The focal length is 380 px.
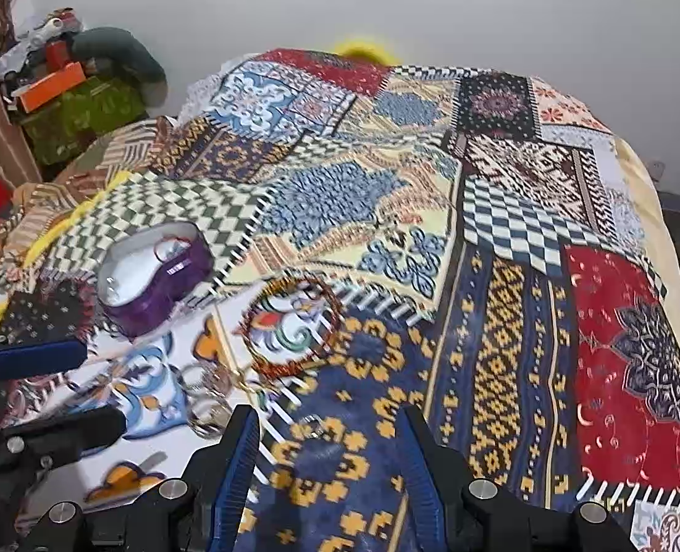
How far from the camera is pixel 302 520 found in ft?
0.399

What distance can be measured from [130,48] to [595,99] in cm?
179.2

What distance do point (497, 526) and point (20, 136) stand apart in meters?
2.014

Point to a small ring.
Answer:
[311, 422]

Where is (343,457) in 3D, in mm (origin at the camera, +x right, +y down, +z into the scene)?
(2, 74, 143)

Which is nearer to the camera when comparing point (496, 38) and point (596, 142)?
point (596, 142)

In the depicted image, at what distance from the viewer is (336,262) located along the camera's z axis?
24.2 cm

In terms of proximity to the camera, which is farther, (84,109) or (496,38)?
(84,109)

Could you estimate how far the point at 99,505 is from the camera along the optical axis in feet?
0.402

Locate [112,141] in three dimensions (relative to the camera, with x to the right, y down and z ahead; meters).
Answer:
(-0.686, -0.438, 0.974)

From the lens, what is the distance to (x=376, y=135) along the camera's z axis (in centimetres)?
53.9

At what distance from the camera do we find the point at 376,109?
1.985 ft

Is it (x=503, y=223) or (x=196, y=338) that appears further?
(x=503, y=223)

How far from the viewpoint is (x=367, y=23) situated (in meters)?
1.142

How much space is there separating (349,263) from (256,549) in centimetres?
17.1

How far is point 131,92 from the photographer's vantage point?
141.5cm

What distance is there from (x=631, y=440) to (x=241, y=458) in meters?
0.201

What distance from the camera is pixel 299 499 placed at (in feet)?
0.424
